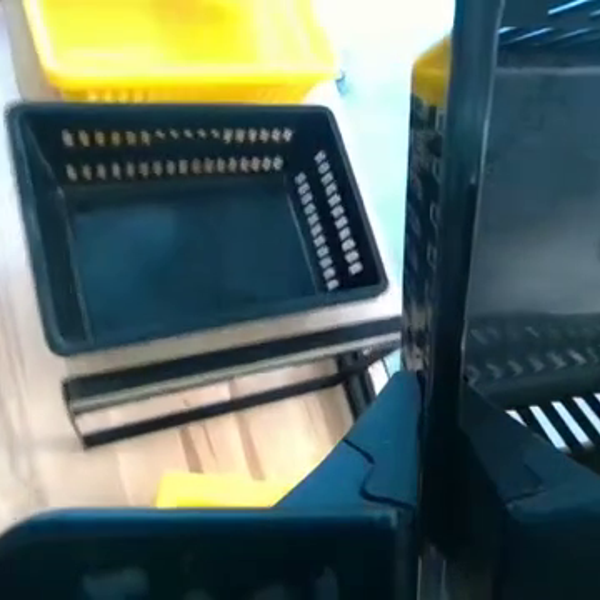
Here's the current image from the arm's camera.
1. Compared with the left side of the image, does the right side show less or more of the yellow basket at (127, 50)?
less
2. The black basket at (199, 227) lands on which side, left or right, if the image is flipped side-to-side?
right
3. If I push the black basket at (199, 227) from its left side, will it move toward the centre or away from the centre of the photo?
toward the centre
